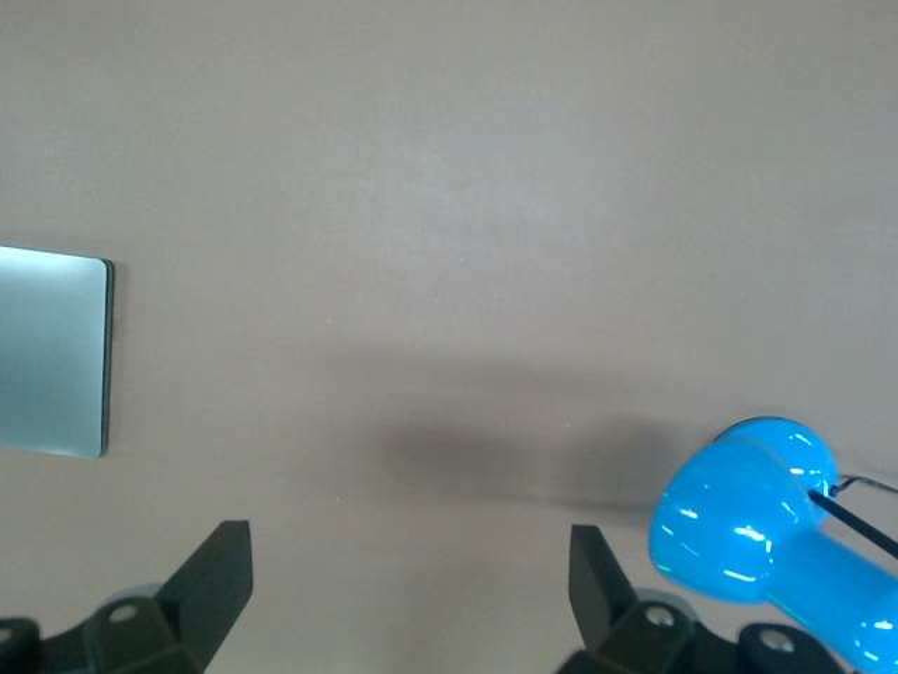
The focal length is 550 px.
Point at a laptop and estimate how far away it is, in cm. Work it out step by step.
Pixel: (54, 295)
Opposite edges: (50, 453), (57, 253)
Apparent size = √((57 − 50)² + (453 − 253)²) = 200 px
True size ≈ 21.1 cm
Distance from the camera = focal length × true size ÷ apparent size = 550 × 21.1 ÷ 200 = 58.0 cm
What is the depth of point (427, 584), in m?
0.590
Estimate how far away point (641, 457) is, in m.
0.565
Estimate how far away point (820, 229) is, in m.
0.530
